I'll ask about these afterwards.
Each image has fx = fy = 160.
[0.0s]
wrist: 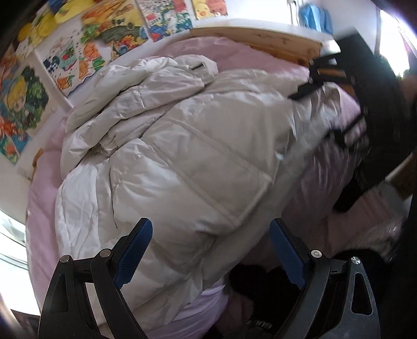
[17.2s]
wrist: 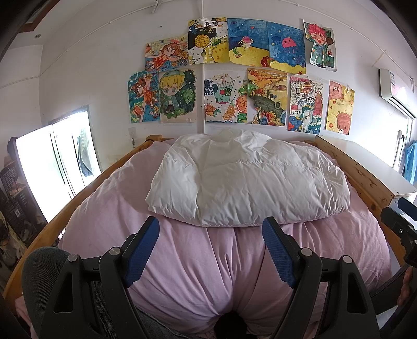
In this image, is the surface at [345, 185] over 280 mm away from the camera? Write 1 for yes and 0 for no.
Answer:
0
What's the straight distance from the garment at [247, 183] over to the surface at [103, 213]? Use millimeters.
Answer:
211
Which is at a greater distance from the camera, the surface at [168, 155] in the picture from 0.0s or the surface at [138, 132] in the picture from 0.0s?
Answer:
surface at [138, 132] in the picture from 0.0s
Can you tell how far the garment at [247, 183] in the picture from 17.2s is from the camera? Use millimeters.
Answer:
194
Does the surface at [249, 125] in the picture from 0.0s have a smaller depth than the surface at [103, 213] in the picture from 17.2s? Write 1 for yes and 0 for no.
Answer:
1
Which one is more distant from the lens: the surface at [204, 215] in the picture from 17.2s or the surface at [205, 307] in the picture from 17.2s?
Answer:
surface at [204, 215] in the picture from 17.2s
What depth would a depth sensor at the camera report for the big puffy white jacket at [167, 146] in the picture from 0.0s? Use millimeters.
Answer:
165
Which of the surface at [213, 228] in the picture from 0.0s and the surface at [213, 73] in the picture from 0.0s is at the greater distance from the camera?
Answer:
surface at [213, 73] in the picture from 0.0s
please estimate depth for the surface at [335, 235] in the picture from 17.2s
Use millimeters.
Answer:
157
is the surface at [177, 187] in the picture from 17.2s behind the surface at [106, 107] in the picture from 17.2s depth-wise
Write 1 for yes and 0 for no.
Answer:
0
